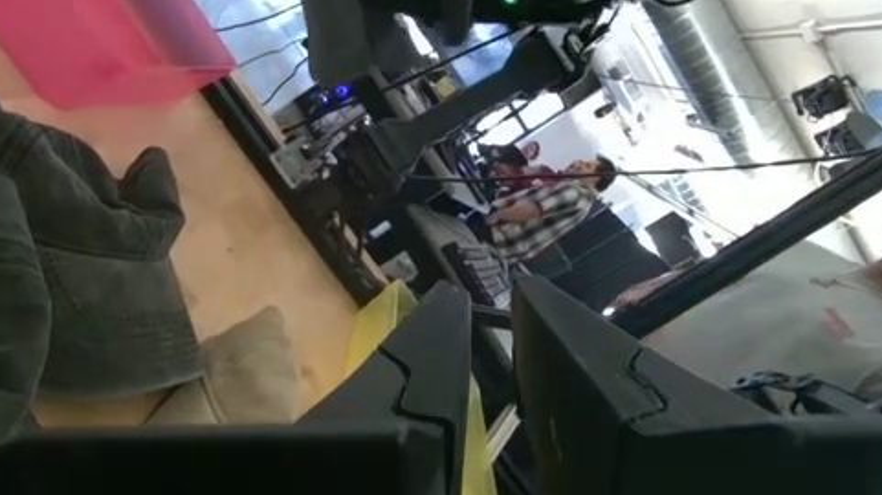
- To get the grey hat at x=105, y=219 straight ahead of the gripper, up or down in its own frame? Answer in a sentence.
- For pointing at the grey hat at x=105, y=219, the required vertical shift in the gripper's frame is down.
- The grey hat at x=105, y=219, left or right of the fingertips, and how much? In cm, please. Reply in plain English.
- Roughly 19.1 centimeters to the left for the grey hat at x=105, y=219.
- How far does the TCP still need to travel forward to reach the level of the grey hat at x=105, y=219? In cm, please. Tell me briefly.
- Around 20.5 centimeters to go.
